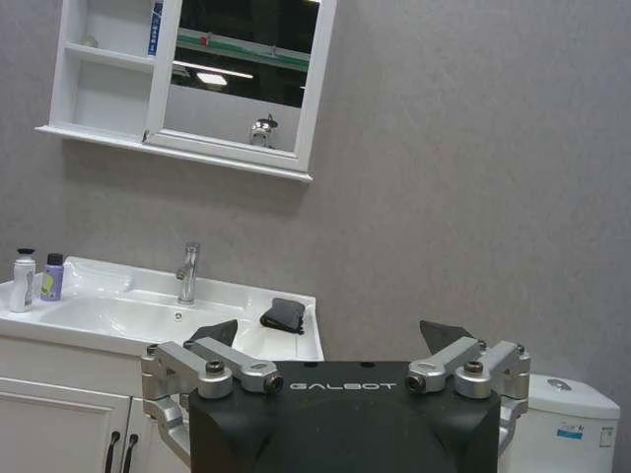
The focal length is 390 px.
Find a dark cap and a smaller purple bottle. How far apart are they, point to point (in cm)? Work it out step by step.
Dark cap: at (26, 251), depth ≈ 85.1 cm
Smaller purple bottle: at (53, 278), depth ≈ 96.9 cm
Offset in the image plane ≈ 7.4 cm
Depth offset = 96.9 - 85.1 = 11.8 cm
Straight-line distance = √(offset in the image plane² + depth offset²) = √(7.4² + 11.8²) = 13.9 cm
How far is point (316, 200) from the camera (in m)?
1.214
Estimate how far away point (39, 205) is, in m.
1.183
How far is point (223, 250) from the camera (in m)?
1.219
